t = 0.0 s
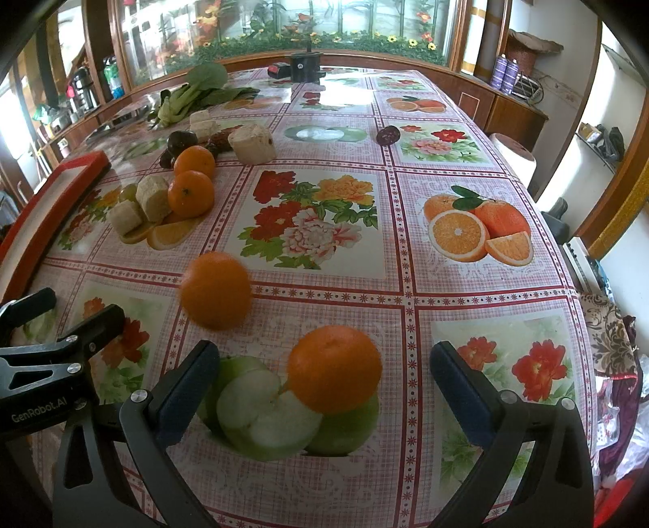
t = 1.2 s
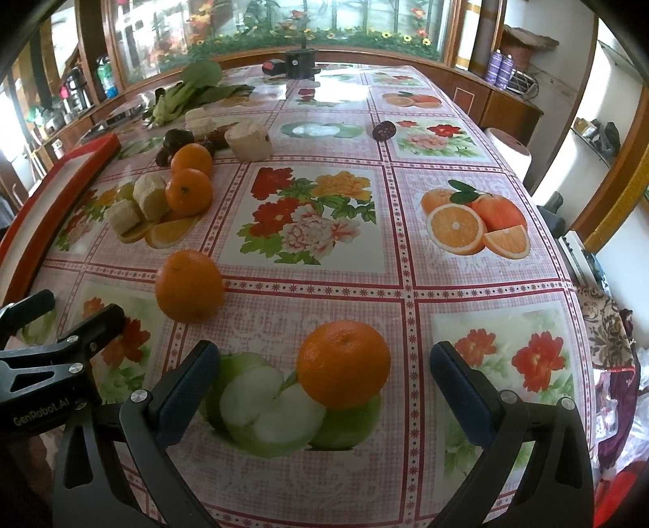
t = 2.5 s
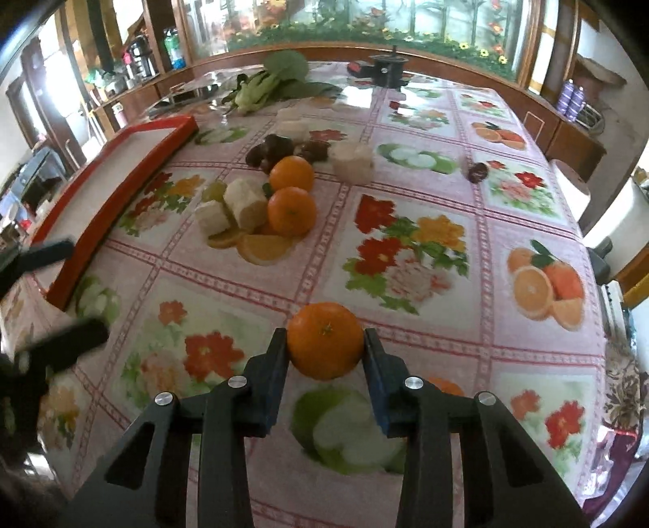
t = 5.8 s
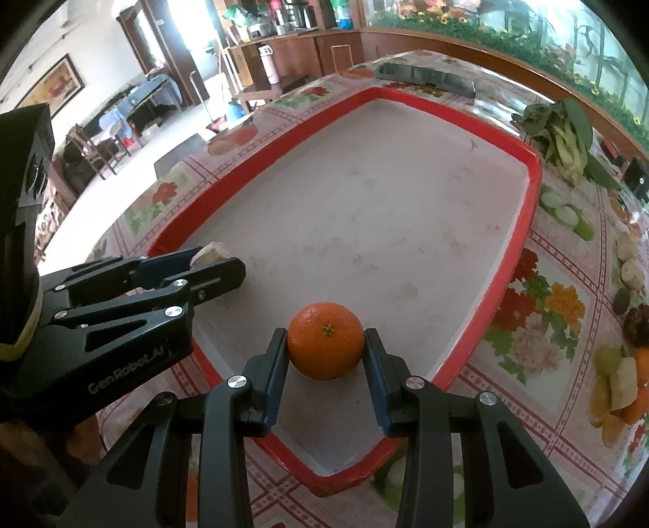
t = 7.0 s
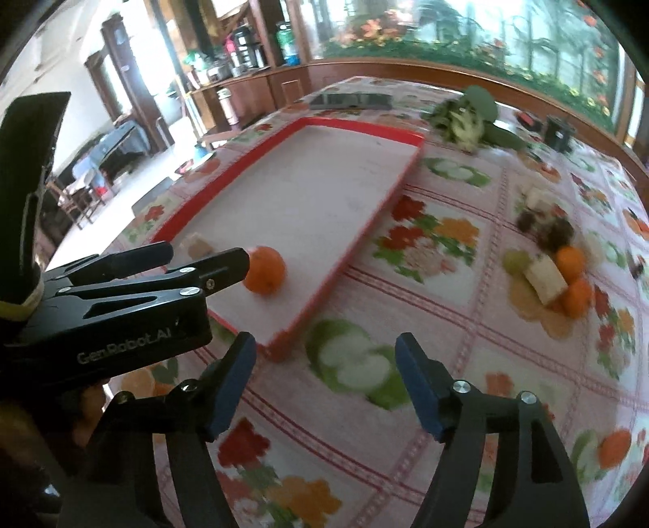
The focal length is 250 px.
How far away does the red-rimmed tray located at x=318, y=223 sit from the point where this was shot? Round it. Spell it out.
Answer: Twenty-three centimetres.
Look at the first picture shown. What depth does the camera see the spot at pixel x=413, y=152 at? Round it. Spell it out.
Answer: Twenty centimetres.
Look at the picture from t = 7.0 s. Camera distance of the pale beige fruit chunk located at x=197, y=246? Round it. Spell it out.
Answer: Twenty-two centimetres.
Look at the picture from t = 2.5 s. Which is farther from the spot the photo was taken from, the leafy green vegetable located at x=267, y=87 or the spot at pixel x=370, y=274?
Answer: The leafy green vegetable located at x=267, y=87.
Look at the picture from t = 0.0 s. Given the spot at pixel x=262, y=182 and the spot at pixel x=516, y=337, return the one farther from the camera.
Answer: The spot at pixel x=262, y=182.
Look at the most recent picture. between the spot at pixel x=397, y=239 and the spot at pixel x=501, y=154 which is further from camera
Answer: The spot at pixel x=501, y=154.
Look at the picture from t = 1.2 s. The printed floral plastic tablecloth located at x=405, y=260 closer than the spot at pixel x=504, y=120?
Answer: Yes.
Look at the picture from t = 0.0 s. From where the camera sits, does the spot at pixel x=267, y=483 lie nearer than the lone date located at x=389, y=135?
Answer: Yes.
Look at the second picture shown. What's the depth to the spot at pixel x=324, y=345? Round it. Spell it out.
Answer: Nine centimetres.
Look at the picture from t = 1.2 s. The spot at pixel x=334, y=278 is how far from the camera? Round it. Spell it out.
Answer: Thirteen centimetres.
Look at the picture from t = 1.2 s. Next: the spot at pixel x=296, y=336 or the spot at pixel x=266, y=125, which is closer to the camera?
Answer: The spot at pixel x=296, y=336.
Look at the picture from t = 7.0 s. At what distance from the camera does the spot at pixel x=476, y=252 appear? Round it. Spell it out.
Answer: Nineteen centimetres.
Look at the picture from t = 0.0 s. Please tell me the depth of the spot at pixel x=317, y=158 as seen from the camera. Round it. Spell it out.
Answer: Twenty centimetres.
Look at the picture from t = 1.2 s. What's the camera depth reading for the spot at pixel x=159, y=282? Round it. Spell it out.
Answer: Ten centimetres.
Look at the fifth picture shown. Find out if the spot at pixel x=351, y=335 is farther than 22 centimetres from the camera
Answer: No.
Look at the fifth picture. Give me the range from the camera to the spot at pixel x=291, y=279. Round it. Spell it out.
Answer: Twenty centimetres.
